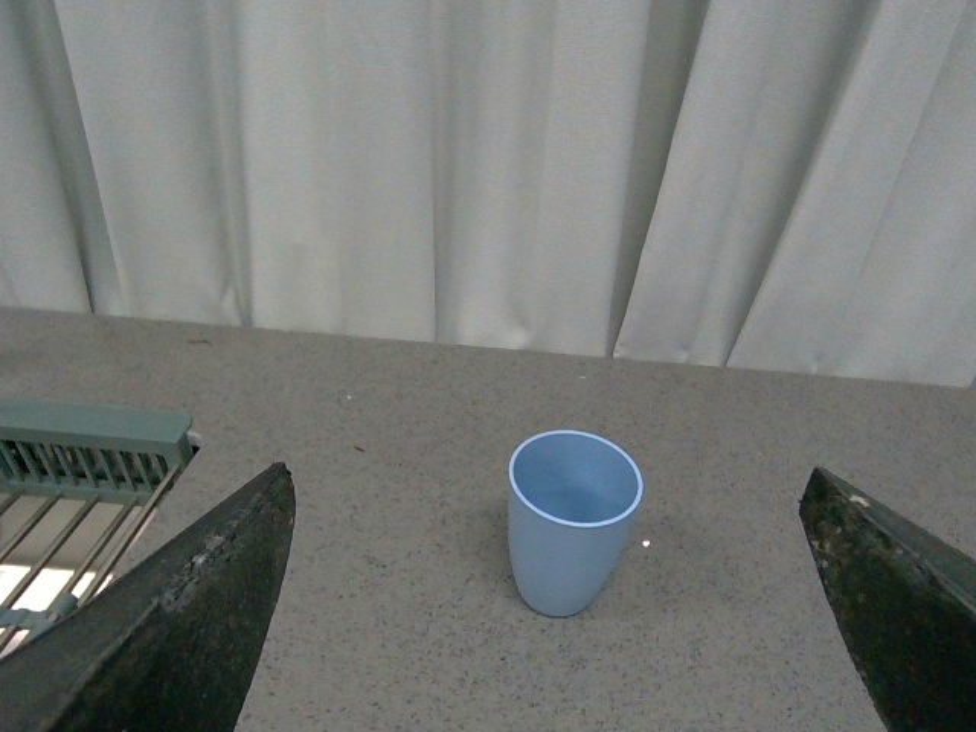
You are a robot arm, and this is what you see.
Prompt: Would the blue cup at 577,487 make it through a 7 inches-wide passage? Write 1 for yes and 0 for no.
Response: 1

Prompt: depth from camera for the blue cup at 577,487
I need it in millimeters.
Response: In this image, the depth of the blue cup at 577,487 is roughly 410 millimeters.

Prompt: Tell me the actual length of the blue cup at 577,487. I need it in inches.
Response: The longest visible dimension of the blue cup at 577,487 is 4.5 inches.

